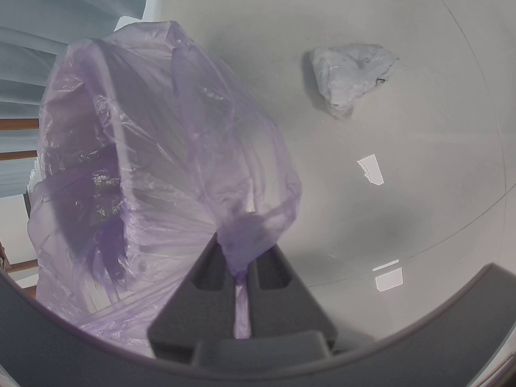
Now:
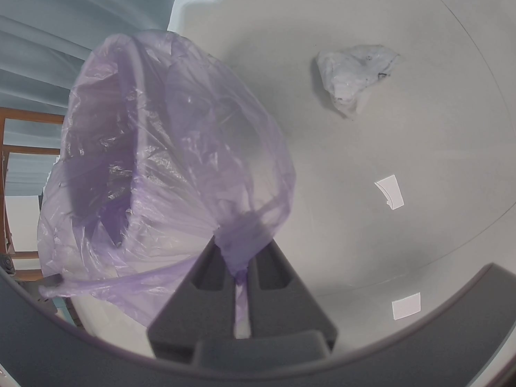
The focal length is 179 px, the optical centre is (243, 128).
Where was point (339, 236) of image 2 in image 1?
[329, 232]
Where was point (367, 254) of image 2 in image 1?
[355, 248]
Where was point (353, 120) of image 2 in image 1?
[346, 123]
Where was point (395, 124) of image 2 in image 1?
[387, 127]
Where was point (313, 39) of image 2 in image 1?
[306, 31]
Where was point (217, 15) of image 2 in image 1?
[199, 0]
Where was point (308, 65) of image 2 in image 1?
[300, 61]
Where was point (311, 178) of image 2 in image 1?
[302, 178]
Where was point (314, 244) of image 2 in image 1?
[306, 240]
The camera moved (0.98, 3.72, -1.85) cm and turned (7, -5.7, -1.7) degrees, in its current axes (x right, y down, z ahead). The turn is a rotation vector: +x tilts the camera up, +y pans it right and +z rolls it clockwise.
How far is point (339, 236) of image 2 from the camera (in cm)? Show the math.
Match in image 1: (329, 232)
Lens distortion: too large to triangulate
Estimated depth ≈ 23.5 cm
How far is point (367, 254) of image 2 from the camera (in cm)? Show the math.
Match in image 1: (355, 248)
Lens distortion: too large to triangulate
Estimated depth ≈ 20.9 cm
